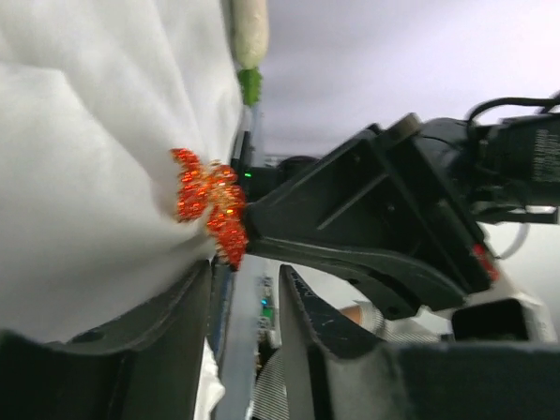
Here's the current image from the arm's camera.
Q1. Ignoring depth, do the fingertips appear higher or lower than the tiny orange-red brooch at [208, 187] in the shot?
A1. In the shot, the fingertips appear lower than the tiny orange-red brooch at [208, 187].

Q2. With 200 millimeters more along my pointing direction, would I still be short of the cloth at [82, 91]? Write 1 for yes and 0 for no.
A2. 0

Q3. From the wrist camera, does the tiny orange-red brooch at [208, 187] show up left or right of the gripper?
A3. Left, judging by the image.

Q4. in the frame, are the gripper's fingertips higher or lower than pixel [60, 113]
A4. In the frame, the gripper's fingertips appear lower than pixel [60, 113].

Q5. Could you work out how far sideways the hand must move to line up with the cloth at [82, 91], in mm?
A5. My estimate is 88 millimeters to the left.

